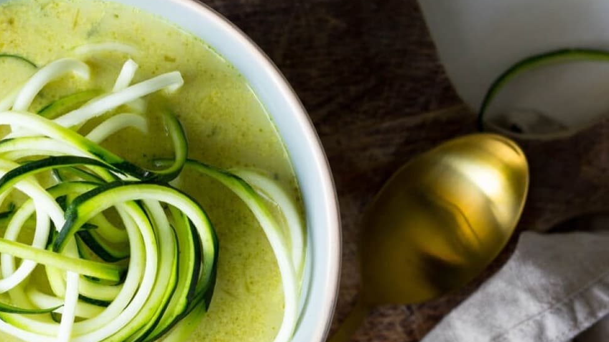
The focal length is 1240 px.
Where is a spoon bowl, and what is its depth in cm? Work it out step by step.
Position in the image: (441, 220)
Edges: (361, 300), (516, 145)
Apparent size = √((516 - 361)² + (300 - 145)²) = 219 px
True size ≈ 6.3 cm
Distance from the camera = focal length × true size / apparent size = 1240 × 6.3 / 219 = 35.7 cm
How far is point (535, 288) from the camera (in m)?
0.35
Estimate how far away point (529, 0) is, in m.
0.41
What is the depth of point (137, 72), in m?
0.32
